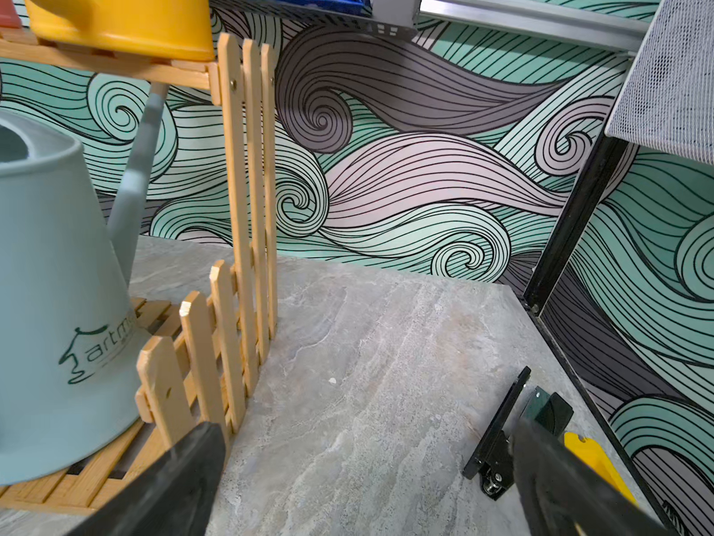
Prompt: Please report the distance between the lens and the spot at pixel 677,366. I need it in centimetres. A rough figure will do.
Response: 34 cm, roughly.

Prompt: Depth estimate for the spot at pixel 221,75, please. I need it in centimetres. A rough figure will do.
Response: I'd estimate 18 cm.

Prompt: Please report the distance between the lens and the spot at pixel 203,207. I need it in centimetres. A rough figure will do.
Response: Roughly 54 cm.

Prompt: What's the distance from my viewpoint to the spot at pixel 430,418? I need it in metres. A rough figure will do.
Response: It's 0.32 m away.

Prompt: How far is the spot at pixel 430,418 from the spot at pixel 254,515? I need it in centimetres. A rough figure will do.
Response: I get 18 cm.

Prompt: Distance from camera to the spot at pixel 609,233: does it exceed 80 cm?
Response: No

